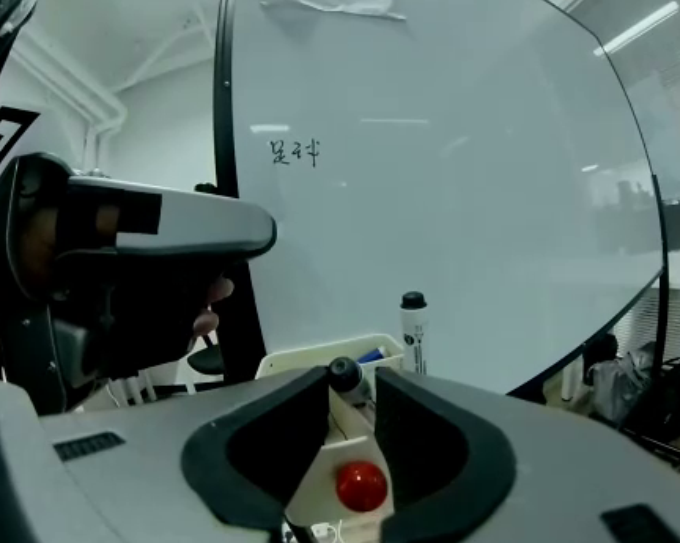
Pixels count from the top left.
| the point at [419, 186] depth estimate | 23.0 centimeters |
| camera range to the point at [455, 395] | 7.6 centimeters |
| closer one (the point at [400, 224], the point at [543, 345]) | the point at [400, 224] |
| estimated depth of the point at [262, 310] | 20.5 centimeters |
